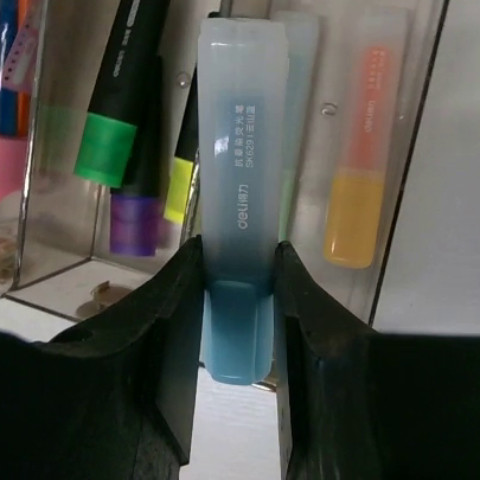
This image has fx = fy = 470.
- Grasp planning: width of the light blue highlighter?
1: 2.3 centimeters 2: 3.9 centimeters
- 1
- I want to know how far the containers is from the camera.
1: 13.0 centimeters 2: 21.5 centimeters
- 2
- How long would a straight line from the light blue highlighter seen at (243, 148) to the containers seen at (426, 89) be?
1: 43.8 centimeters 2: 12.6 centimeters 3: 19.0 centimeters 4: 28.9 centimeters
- 2
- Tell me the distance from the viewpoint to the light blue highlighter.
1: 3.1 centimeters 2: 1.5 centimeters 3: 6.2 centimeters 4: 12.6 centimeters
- 4
